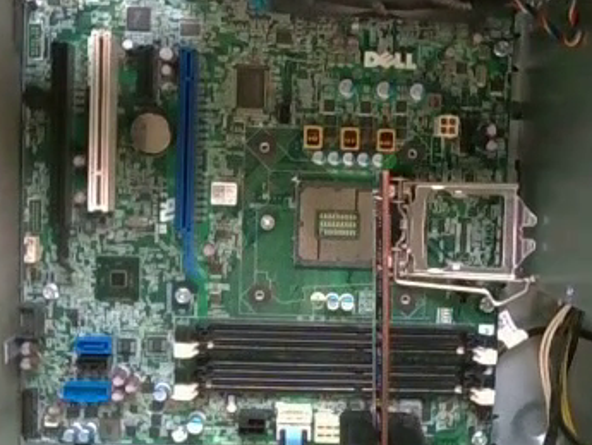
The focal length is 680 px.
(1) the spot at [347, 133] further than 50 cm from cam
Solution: No.
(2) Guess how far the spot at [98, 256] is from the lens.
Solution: Around 34.6 cm.
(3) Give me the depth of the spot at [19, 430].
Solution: Around 35.8 cm.
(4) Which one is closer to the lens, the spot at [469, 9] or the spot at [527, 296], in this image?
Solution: The spot at [469, 9].
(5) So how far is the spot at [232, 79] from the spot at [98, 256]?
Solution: Around 11.1 cm.
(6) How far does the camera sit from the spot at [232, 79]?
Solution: Around 34.1 cm.
